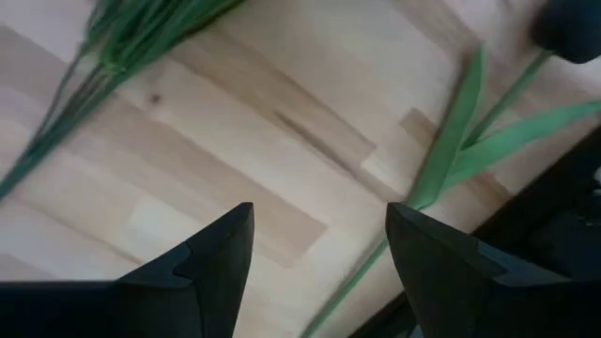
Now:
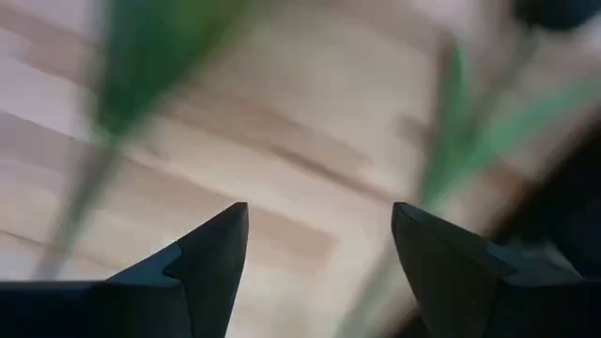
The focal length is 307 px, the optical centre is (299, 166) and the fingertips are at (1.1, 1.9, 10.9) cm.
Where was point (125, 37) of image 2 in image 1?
out of view
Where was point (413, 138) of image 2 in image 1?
[420, 137]
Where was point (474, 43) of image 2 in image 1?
[494, 56]
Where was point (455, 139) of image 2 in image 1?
[460, 144]
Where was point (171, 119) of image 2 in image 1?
[181, 64]
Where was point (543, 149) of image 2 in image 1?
[528, 168]
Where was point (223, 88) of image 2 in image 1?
[245, 42]
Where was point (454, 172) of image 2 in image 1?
[452, 175]
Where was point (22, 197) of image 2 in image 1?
out of view
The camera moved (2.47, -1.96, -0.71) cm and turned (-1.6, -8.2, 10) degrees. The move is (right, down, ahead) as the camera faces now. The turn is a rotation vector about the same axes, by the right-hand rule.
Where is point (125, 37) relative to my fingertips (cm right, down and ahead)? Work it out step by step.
Match in image 1: out of view, so can't triangulate
Depth by eye ≈ 14.2 cm
Right of the camera = (x − centre x) × depth ÷ focal length = (125 − 299) × 14.2 ÷ 307 = -8.0 cm
Down from the camera = (y − centre y) × depth ÷ focal length = (37 − 166) × 14.2 ÷ 307 = -6.0 cm
Offset = (right, down, depth) − fingertips = (-8.0, -6.0, 14.2) − (1.1, 1.9, 10.9) = (-9.1, -7.9, 3.3) cm
If I closed now, would that point be between the fingertips? no
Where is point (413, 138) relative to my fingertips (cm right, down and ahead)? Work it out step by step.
Match in image 1: (420, 137)
Lens distortion: small
Corrected for the turn = (420, 137) rotated by (1.6, 8.2, -10) degrees = (466, 100)
Disparity in x = 466 − 413 = 53 px
Pixels from centre = 466 − 299 = 167 px
Depth = (focal length × move right − pixels from centre × move ahead) ÷ disparity = (307 × 2.47 − 167 × (-0.71)) ÷ 53 = (758.29 − (-118.57)) ÷ 53 = 876.86 ÷ 53 = 16.5 cm
Right of the camera = (x − centre x) × depth ÷ focal length = (413 − 299) × 16.5 ÷ 307 = 6.1 cm
Down from the camera = (y − centre y) × depth ÷ focal length = (138 − 166) × 16.5 ÷ 307 = -1.5 cm
Offset = (right, down, depth) − fingertips = (6.1, -1.5, 16.5) − (1.1, 1.9, 10.9) = (5.0, -3.4, 5.6) cm
If I closed now, would that point be between the fingertips? no
